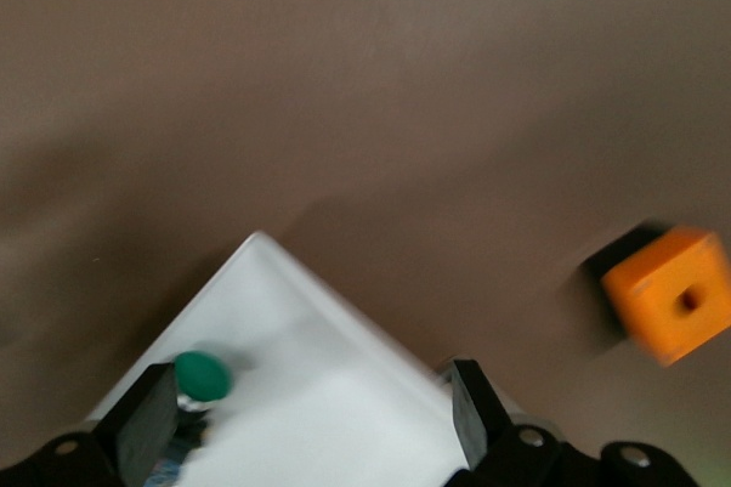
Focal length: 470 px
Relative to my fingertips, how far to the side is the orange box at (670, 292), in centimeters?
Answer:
right: 26.6 cm
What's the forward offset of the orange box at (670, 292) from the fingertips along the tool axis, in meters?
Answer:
0.193 m
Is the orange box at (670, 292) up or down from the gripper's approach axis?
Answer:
down
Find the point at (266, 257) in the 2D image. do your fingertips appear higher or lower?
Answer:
lower
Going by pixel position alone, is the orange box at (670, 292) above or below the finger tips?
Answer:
above
